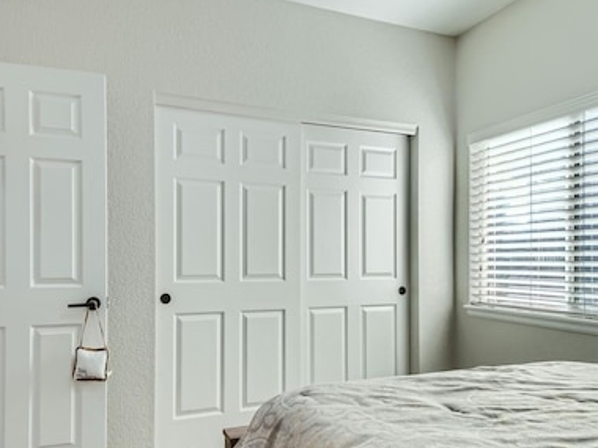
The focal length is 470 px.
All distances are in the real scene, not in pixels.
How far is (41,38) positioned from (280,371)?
2.36 meters

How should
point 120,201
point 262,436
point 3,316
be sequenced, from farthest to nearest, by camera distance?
point 120,201
point 3,316
point 262,436

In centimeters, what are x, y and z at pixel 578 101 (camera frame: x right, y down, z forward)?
(153, -67, 283)

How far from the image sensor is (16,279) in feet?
6.95

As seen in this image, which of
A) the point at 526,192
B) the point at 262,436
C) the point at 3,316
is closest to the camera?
the point at 262,436

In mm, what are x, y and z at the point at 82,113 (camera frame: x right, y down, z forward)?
(-1084, -545, 2314)

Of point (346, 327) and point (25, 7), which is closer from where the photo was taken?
point (25, 7)

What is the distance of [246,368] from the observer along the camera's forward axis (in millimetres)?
2889

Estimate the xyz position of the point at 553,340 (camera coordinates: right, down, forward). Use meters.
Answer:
(1.49, 0.70, 2.88)

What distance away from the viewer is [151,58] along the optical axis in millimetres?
2728

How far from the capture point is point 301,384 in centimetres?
305

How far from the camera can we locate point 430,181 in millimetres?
3604

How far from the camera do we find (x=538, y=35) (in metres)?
3.11

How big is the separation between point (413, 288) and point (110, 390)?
7.21 ft

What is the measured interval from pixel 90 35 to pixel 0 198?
105cm

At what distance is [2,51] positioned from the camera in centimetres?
237

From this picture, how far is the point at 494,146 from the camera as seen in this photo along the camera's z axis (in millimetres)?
3417

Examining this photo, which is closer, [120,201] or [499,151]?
[120,201]

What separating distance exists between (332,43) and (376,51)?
349 millimetres

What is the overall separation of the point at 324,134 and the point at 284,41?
646mm

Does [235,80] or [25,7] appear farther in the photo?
[235,80]

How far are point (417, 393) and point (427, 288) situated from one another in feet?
6.93

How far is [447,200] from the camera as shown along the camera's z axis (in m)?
3.65
